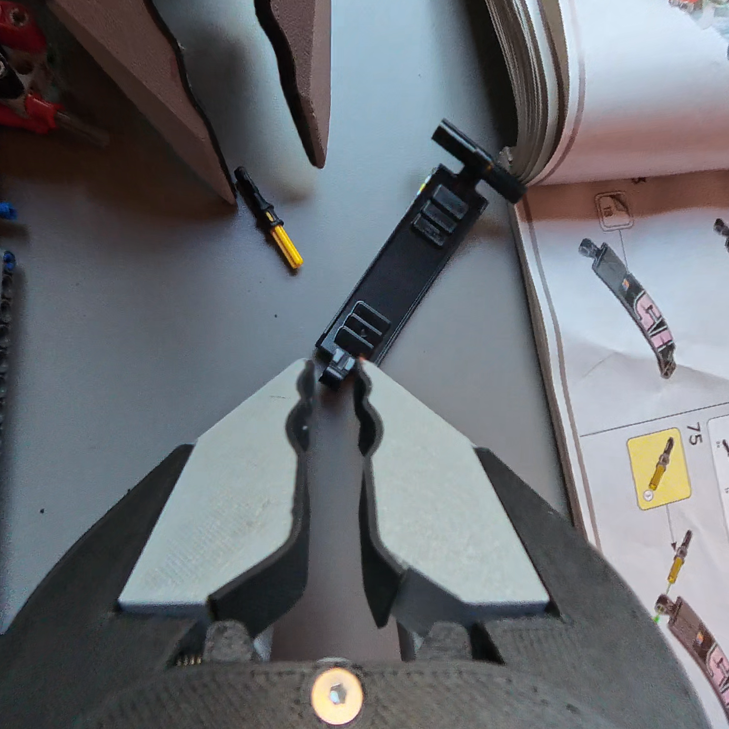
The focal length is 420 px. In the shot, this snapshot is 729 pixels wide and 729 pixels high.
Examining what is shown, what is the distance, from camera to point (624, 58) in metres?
0.156

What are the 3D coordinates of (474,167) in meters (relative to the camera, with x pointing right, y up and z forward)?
(0.039, 0.071, 0.169)

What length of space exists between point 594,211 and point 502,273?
0.158 ft

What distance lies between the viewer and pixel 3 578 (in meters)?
0.121

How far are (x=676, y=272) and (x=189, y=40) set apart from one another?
21.4cm

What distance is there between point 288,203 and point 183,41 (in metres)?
0.068

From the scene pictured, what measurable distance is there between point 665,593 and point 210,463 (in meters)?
0.193

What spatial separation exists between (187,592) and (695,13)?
0.231 m

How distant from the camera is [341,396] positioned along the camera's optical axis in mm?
158

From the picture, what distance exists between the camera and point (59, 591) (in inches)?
2.29

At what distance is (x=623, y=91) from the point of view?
0.156m

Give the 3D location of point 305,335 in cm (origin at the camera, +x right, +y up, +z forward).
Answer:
(-2.3, 0.9, 15.8)

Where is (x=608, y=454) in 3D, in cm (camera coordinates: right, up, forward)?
(9.8, -3.8, 17.6)

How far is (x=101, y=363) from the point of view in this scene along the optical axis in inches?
5.48

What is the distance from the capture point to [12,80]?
0.123m

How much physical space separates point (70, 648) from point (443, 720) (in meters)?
0.049

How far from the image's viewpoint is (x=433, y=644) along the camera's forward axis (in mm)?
55

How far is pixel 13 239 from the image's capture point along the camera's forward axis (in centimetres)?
13.8
